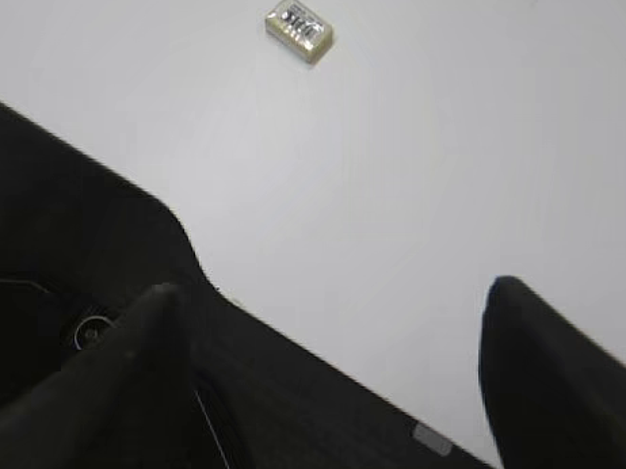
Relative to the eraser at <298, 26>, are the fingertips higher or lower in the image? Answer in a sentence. The fingertips are lower in the image.
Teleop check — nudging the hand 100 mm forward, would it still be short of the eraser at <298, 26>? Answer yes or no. Yes.
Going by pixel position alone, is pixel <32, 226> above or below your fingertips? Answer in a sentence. In the photo, pixel <32, 226> is above the fingertips.
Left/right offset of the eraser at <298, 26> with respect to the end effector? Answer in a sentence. The lateral offset of the eraser at <298, 26> from the gripper fingertips is 16 mm left.
